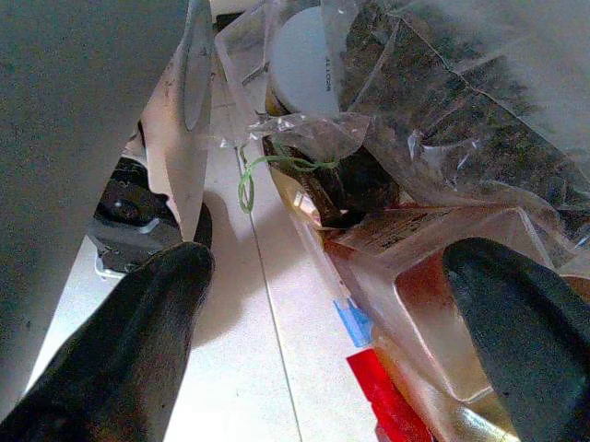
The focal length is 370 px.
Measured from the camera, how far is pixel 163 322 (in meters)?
0.071

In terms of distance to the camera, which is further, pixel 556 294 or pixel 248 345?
pixel 248 345

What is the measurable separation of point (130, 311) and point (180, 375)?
0.085ft

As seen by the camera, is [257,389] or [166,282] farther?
[257,389]

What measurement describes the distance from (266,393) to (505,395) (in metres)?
0.463

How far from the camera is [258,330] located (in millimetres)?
508

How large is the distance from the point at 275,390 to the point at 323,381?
0.212 feet

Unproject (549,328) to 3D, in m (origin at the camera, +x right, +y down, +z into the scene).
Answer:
(0.046, 0.020, 0.067)

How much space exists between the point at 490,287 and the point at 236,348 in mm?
464

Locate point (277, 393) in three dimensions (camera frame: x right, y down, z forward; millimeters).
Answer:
(-23, 237, 494)

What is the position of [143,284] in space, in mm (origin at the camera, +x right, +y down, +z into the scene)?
(-29, 14, 73)

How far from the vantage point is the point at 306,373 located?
0.500m

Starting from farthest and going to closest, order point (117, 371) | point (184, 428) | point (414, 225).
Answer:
1. point (184, 428)
2. point (414, 225)
3. point (117, 371)

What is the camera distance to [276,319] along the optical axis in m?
0.512

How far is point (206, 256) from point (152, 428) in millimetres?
43

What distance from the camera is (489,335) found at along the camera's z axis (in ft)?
0.287

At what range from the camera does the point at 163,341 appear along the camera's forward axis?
71mm

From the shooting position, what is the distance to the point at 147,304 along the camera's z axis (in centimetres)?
6.9

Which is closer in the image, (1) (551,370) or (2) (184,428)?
(1) (551,370)

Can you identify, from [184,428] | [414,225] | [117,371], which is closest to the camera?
[117,371]

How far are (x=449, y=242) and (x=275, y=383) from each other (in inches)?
17.15

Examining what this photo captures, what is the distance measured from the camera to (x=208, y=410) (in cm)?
48.5

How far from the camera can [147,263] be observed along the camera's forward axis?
3.25 inches
